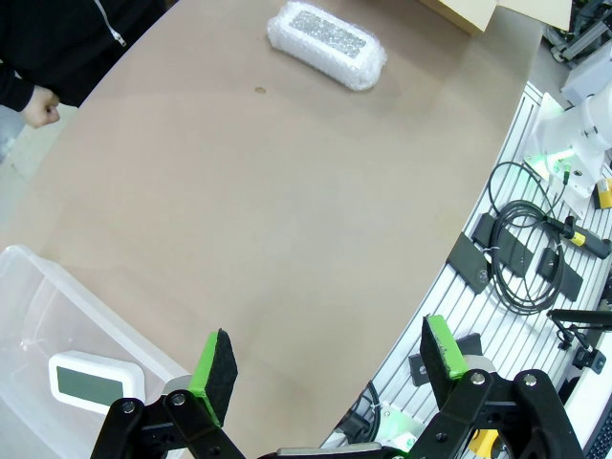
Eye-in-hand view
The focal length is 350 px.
(1) How far is the spot at pixel x=105, y=42 from where the picture was taken?
Solution: 46.4 centimetres
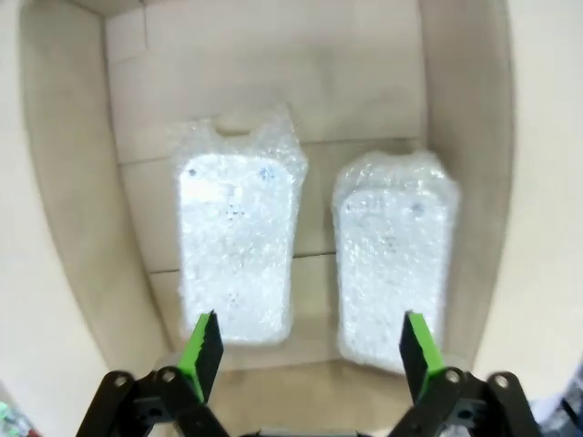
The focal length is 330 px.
(2) How far is the spot at pixel x=474, y=386 from where the picture was taken?
Solution: 8.5 centimetres
